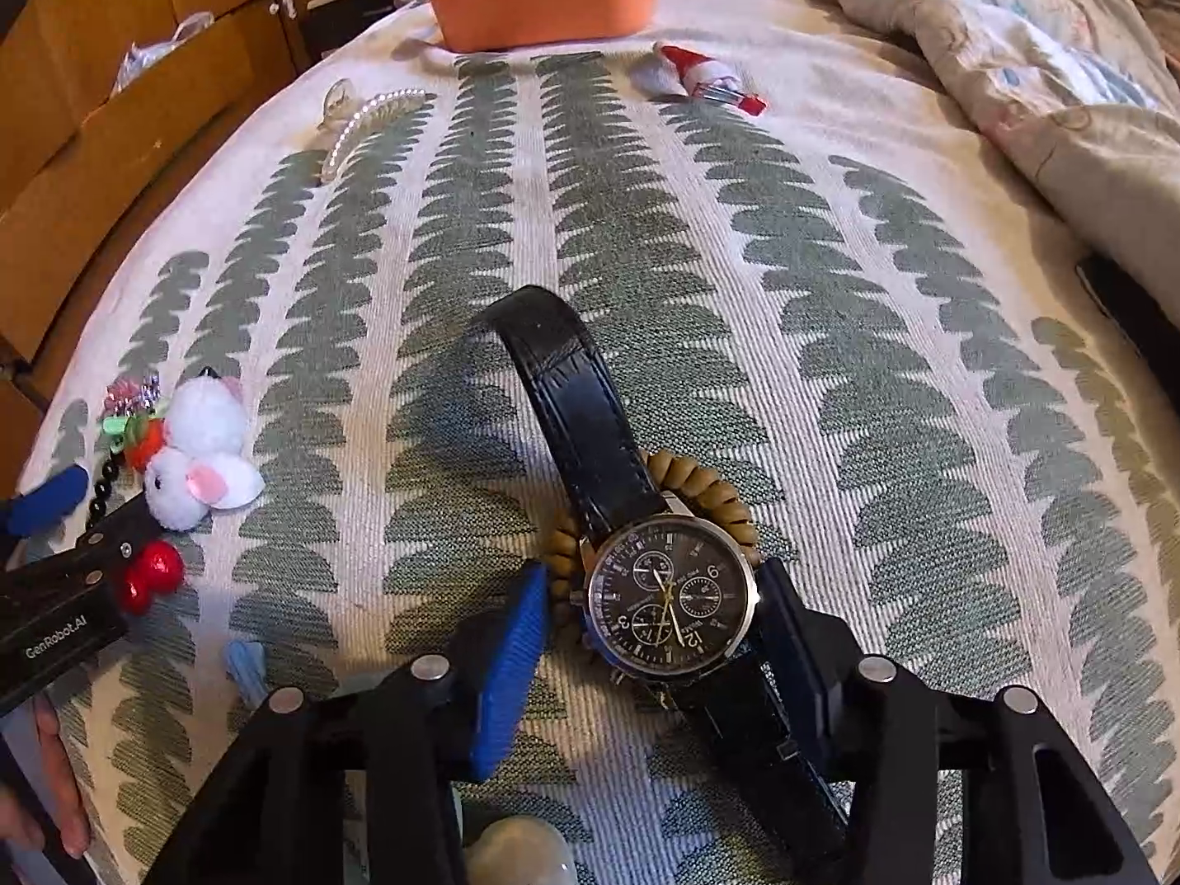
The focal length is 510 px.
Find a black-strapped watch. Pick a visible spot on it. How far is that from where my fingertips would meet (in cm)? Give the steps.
Where the fingertips would meet: pixel (655, 584), depth ≈ 12.9 cm
Black-strapped watch: pixel (670, 586), depth ≈ 10.5 cm
Forward = object depth − fingertip depth = 10.5 − 12.9 = -2.4 cm
Right of the fingertips ≈ 0.3 cm
Down from the fingertips ≈ -0.6 cm
Total distance = √(forward² + right² + down²) = √((-2.4)² + 0.3² + (-0.6)²) = 2.5 cm
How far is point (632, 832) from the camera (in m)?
0.094
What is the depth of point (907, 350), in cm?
14.9
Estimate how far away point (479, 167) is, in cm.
21.6
